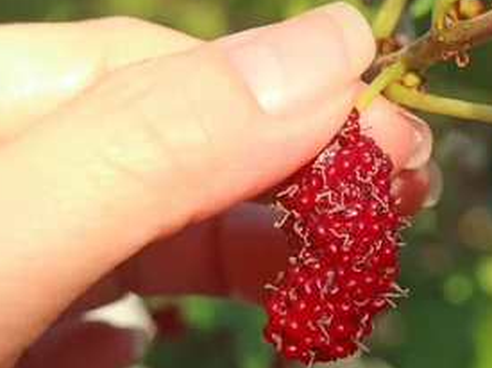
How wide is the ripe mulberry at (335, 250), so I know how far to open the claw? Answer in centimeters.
1.2 cm
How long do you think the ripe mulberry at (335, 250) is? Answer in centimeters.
2.8 cm
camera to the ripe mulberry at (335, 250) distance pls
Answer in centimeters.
17.9 cm
